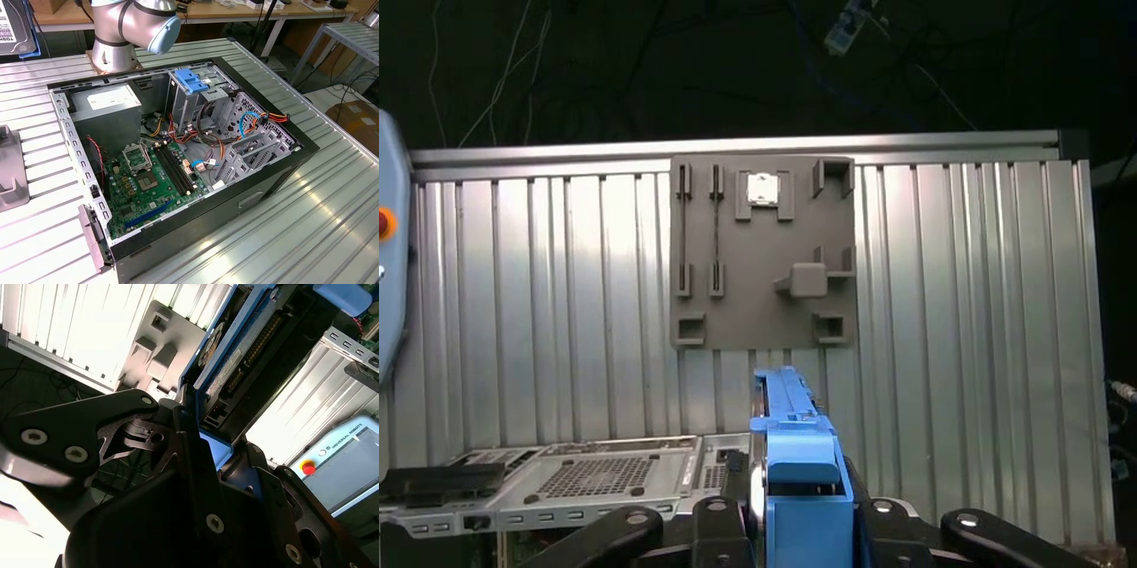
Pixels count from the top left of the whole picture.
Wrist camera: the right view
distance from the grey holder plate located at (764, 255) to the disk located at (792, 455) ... 0.42 m.
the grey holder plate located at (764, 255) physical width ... 0.20 m.
